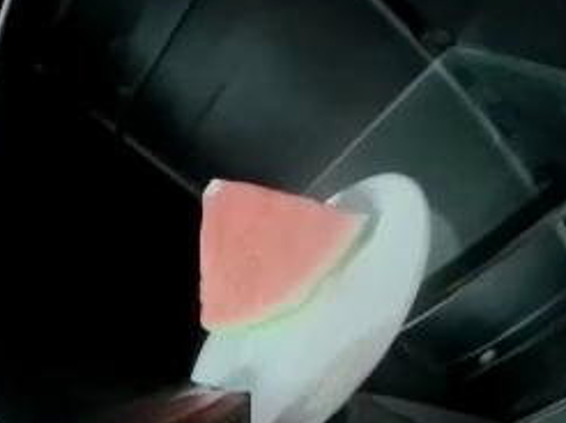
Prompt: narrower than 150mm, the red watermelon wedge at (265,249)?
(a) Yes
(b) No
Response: a

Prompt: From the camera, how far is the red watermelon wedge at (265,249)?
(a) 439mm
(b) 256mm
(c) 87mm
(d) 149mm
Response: d

